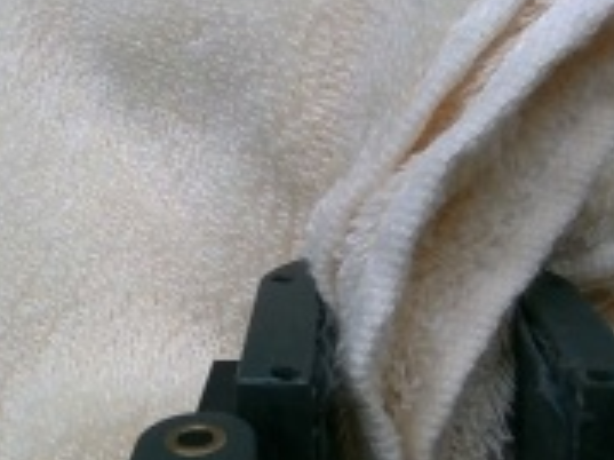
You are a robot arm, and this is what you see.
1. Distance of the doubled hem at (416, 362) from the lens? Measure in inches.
Estimated at 3.3 in.
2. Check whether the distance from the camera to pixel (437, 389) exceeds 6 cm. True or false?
true
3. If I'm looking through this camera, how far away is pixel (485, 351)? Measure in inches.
The camera is 3.4 in from pixel (485, 351).
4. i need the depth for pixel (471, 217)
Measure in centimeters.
Looks like 8.7 cm.
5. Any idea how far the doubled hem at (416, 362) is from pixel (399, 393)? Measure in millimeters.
Looks like 4 mm.
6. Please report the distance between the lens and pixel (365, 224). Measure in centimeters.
It's roughly 8.5 cm from the lens.
